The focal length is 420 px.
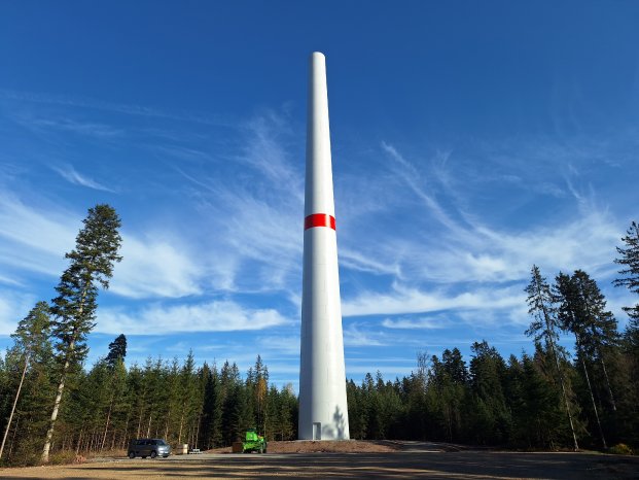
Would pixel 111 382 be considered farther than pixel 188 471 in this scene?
Yes

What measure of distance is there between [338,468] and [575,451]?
3146cm

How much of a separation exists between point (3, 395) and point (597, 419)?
2758 inches

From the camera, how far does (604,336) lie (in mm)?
53906

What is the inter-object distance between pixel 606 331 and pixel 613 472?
141 feet

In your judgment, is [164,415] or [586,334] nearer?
[586,334]

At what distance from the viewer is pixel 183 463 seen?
2673cm

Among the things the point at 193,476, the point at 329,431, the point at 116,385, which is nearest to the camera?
the point at 193,476

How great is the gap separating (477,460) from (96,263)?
37882 millimetres

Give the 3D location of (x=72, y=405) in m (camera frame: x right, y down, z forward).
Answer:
(-35.58, 23.79, 60.81)

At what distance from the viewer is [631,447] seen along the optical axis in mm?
39531

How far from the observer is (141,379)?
67062 mm

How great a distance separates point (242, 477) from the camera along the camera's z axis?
17.2m

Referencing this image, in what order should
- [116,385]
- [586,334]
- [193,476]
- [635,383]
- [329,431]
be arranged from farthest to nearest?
1. [116,385]
2. [586,334]
3. [635,383]
4. [329,431]
5. [193,476]

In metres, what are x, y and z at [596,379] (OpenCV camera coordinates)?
(36.86, 18.57, 56.22)

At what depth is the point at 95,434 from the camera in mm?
73250

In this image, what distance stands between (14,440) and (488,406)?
69.3 meters

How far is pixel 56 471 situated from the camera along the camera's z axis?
22234 millimetres

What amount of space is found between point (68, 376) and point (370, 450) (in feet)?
90.3

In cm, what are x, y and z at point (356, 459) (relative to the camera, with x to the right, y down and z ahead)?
(221, 1313, 2523)

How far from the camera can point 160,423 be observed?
239ft

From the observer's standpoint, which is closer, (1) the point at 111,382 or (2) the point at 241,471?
(2) the point at 241,471

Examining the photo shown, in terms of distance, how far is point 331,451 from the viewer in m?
31.8
